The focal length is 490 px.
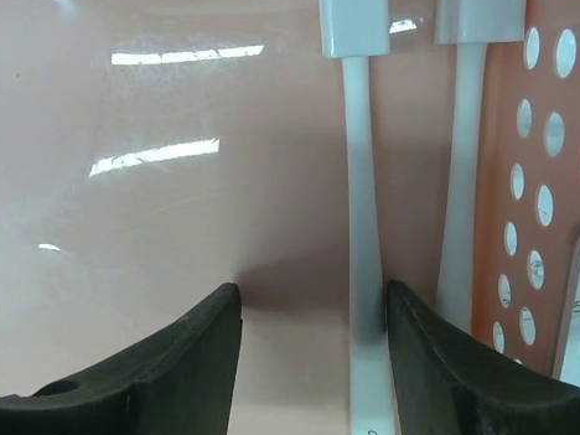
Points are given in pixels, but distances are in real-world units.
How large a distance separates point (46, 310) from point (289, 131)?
0.103 m

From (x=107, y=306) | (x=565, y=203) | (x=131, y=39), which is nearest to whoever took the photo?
(x=565, y=203)

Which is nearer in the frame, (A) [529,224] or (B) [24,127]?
(A) [529,224]

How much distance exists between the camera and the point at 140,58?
130mm

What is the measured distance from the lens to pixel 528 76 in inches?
3.90

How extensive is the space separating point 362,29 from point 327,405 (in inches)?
4.84

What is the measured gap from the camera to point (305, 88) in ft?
0.416

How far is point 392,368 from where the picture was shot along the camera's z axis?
0.457 ft

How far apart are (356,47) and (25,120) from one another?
0.308ft

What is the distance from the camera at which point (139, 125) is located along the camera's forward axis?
13.7cm

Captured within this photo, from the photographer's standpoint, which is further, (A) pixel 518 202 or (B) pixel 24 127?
(B) pixel 24 127

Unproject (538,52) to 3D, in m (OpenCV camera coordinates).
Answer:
(0.050, -0.033, 0.094)

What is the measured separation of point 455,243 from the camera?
0.131m

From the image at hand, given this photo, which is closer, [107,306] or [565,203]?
[565,203]

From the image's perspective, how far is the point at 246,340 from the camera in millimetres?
161

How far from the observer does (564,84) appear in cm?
8.4

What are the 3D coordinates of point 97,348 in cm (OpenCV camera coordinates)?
(-6.6, 4.5, 17.1)

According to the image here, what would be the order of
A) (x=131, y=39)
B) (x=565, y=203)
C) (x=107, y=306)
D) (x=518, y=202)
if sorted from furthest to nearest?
(x=107, y=306) → (x=131, y=39) → (x=518, y=202) → (x=565, y=203)

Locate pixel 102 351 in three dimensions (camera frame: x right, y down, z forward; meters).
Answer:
(-0.064, 0.046, 0.171)

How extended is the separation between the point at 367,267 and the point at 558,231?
0.061 metres

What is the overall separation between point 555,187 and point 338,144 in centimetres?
5.8

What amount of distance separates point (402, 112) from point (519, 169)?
0.111 feet

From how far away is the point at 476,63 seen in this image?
0.112 metres
